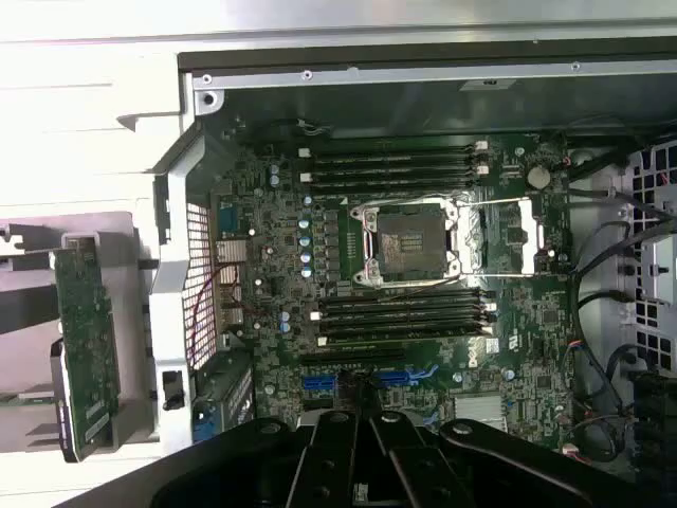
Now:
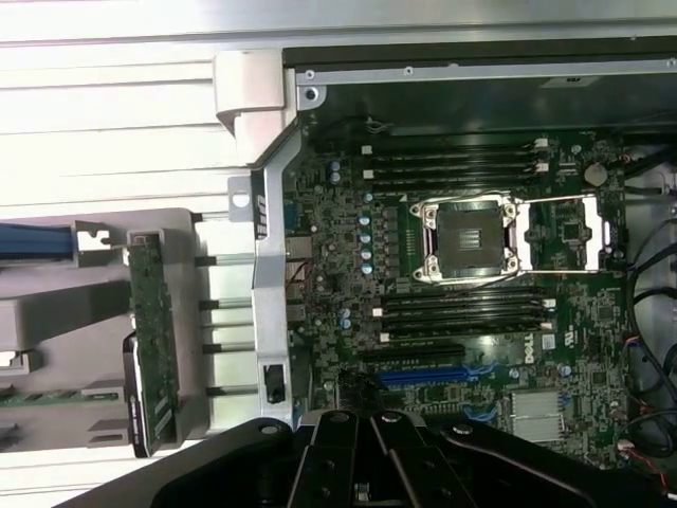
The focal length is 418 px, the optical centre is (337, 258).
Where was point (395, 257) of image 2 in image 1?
[335, 260]
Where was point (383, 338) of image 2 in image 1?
[321, 341]
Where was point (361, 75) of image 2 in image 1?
[259, 79]
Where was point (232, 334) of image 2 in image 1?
hidden
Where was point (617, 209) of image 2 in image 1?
[561, 211]
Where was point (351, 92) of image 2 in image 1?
[256, 96]
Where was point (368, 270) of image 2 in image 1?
[307, 273]
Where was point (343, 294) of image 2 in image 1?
[283, 298]
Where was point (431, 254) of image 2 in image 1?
[371, 257]
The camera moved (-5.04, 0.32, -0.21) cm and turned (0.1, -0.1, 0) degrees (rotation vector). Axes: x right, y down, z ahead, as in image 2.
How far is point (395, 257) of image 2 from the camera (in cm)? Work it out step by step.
In image 1: (335, 260)
Lens distortion: small
With the camera's turn undone = (335, 260) rotated by (-0.1, 0.1, 0) degrees = (336, 261)
Shift in x = 336 - 395 = -59 px
Pixels from centre = 336 - 337 = -1 px
Depth = (focal length * move right - pixels from centre * move ahead) / shift = (418 * (-5.04) - (-1) * (-0.21)) / (-59) = (-2106.72 - 0.21) / (-59) = -2106.93 / (-59) = 35.7 cm
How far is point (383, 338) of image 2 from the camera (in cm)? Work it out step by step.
In image 1: (321, 341)
Lens distortion: small
With the camera's turn undone = (321, 341) rotated by (-0.1, 0.1, 0) degrees = (322, 342)
Shift in x = 322 - 383 = -61 px
Pixels from centre = 322 - 337 = -15 px
Depth = (focal length * move right - pixels from centre * move ahead) / shift = (418 * (-5.04) - (-15) * (-0.21)) / (-61) = (-2106.72 - 3.15) / (-61) = -2109.87 / (-61) = 34.6 cm
